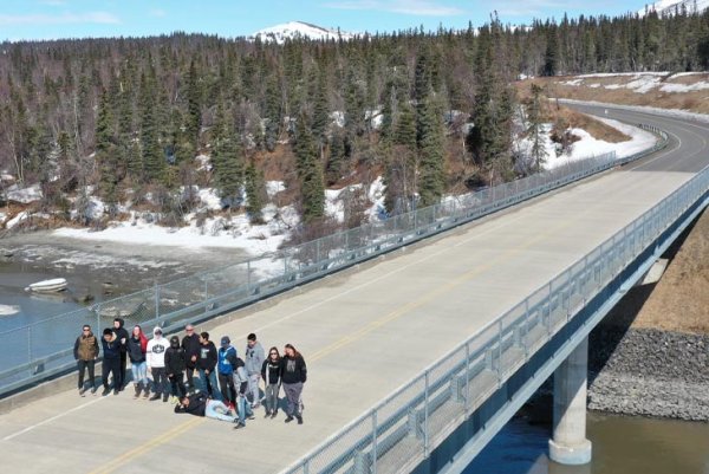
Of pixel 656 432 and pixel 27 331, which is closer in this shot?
pixel 27 331

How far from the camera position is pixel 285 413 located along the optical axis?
14562mm

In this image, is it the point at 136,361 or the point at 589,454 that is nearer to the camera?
the point at 136,361

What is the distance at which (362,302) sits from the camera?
73.3 ft

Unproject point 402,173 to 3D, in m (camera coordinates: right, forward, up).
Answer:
(4.02, 74.00, 5.36)

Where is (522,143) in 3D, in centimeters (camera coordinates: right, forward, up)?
(1529, 7994, 848)

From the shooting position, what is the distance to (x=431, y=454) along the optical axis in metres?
13.7

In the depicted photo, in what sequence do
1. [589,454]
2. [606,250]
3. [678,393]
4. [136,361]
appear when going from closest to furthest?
[136,361] < [606,250] < [589,454] < [678,393]

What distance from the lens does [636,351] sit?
37250 millimetres

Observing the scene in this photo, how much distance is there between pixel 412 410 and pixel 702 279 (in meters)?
31.5

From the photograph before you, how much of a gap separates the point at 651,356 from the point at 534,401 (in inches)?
235

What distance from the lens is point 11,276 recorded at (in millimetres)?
65812

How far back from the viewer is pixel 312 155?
77.3 meters

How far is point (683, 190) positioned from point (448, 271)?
13854 millimetres

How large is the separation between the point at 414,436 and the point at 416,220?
739 inches

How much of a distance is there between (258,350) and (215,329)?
5.67 meters

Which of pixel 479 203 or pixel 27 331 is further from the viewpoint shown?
pixel 479 203

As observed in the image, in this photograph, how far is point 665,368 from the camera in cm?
3644

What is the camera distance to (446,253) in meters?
29.0

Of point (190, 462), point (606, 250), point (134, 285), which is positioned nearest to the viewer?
point (190, 462)

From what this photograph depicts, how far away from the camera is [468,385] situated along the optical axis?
559 inches

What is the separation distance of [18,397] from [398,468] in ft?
23.4

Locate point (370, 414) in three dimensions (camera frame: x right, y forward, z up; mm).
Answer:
(208, 11453, -2306)
